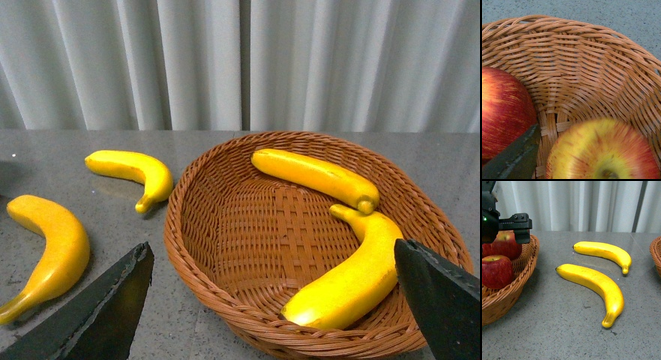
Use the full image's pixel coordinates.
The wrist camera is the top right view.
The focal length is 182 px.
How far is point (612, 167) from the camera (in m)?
0.097
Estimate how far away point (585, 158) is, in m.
0.098
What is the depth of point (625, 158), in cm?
9.9
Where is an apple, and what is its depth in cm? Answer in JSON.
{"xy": [603, 158], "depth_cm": 9.8}
